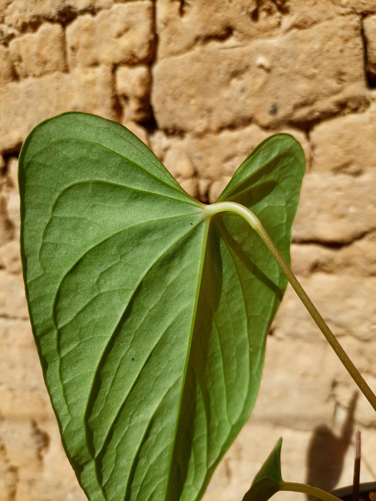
**Is distance camera to the limestone block at pixel column 261, row 88 smaller than 1000 millimeters?
(A) No
(B) Yes**
B

**Need depth of the spot at column 249, row 200 from the camera.
(A) 269 millimeters
(B) 898 millimeters
(C) 1642 millimeters
(D) 491 millimeters**
D

**How far is the spot at column 44, row 91 located from the limestone block at pixel column 261, row 88?
(A) 274 millimeters
(B) 145 millimeters**
A

